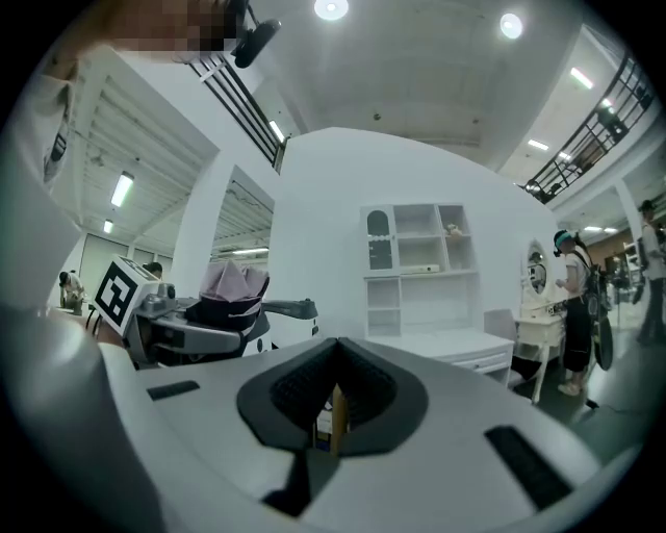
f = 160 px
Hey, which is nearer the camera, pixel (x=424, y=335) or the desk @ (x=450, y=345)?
desk @ (x=450, y=345)

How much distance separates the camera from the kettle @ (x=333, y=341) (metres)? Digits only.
No kettle in this image.

